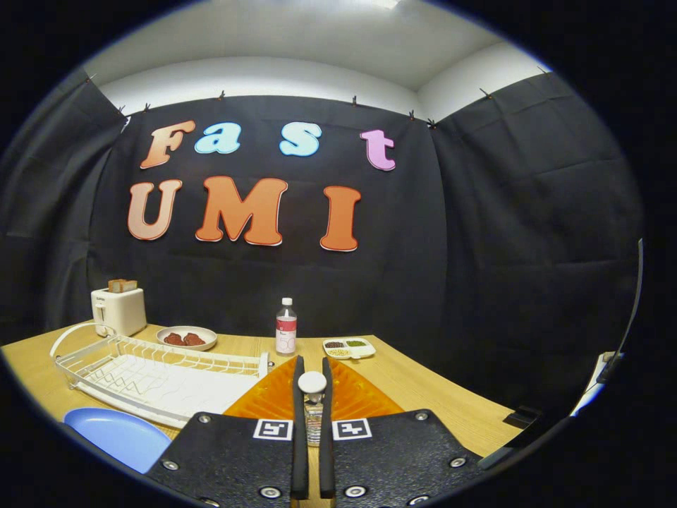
What's the distance from my viewpoint to the table at <417, 396>, in inches? Tell me briefly.

Depth: 14.5 inches.

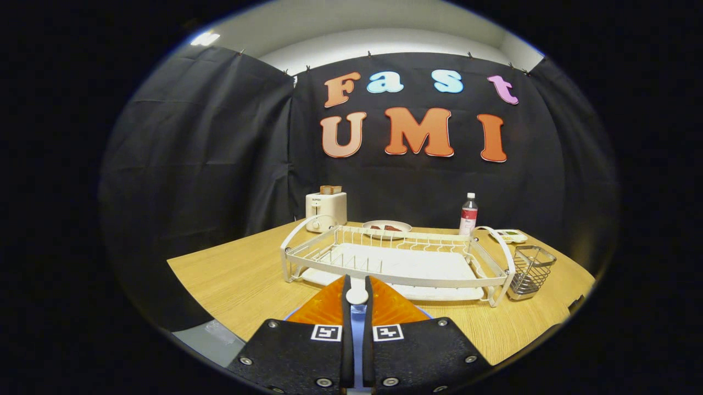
What's the distance from my viewpoint to the wooden worktop at <241, 269>, in inches? Tell me briefly.

Depth: 13.8 inches.

